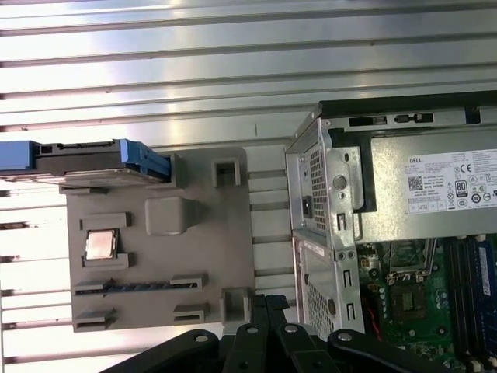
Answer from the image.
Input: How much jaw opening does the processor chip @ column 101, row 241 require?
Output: 3.4 centimeters
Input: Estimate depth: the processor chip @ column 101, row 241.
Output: 35.6 centimeters
